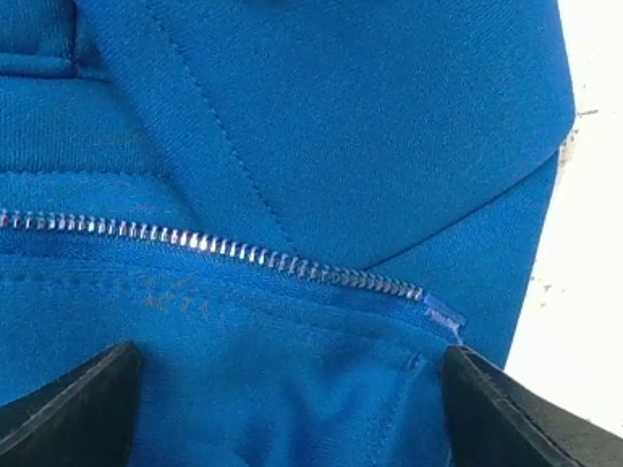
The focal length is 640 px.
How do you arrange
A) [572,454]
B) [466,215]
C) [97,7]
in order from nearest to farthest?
[572,454]
[97,7]
[466,215]

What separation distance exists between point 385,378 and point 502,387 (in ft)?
0.10

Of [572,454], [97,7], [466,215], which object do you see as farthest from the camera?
[466,215]

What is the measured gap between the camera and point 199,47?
127 millimetres

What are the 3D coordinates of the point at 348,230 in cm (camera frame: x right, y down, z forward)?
(0.8, -0.1, 14.3)

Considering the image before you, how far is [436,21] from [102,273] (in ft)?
0.28

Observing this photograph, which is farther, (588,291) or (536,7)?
(588,291)

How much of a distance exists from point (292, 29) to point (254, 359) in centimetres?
6.8

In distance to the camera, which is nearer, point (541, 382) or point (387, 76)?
point (387, 76)

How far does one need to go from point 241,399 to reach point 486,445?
0.05m

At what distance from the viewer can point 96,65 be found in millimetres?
135

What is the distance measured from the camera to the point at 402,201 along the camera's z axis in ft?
0.48

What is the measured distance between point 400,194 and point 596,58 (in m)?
0.09

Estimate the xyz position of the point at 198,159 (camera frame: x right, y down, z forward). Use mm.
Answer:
(-24, -15, 135)

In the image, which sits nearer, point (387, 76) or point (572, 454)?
point (572, 454)

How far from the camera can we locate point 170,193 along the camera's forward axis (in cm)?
14.1

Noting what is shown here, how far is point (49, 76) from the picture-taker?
0.438 feet

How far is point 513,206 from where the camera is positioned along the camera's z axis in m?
0.15

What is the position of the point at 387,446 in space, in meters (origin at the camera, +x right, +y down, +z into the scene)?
(0.016, 0.046, 0.132)

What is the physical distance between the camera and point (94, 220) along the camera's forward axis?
133 millimetres

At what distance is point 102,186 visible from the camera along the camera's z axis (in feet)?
0.45

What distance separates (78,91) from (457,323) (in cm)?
9.8

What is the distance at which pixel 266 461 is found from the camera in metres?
0.14
